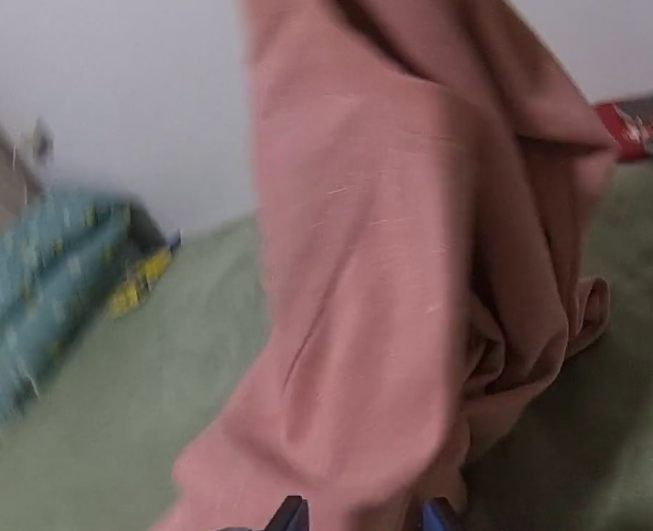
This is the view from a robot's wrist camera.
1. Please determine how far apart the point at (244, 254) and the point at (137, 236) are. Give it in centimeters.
About 91.3 cm.
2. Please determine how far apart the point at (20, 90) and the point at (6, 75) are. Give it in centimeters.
About 8.0 cm.
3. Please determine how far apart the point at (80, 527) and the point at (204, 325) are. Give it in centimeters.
About 28.0 cm.
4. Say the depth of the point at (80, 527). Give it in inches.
About 17.1 in.
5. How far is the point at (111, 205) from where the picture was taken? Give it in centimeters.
About 136.3 cm.
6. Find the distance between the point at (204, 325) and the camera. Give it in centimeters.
About 63.6 cm.
